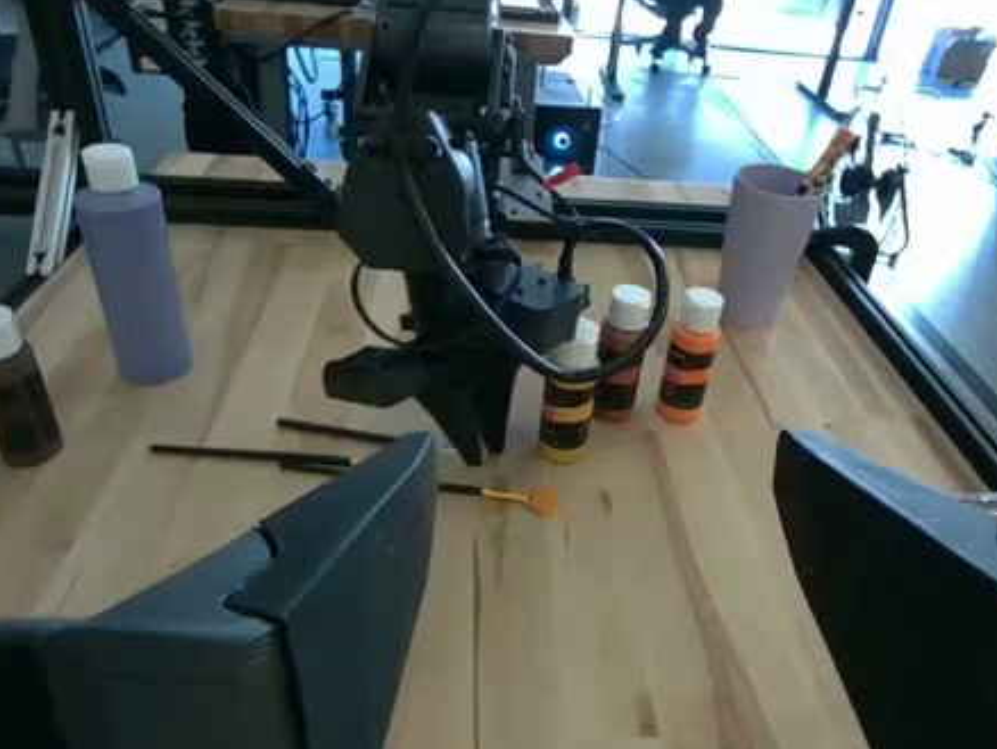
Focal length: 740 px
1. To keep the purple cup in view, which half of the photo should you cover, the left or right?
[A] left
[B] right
A
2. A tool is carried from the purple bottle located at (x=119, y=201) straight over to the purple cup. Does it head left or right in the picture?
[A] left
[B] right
B
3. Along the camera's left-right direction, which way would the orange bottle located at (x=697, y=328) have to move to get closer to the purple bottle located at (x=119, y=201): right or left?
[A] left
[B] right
A
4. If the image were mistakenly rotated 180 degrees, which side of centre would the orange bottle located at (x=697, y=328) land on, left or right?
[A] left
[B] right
A
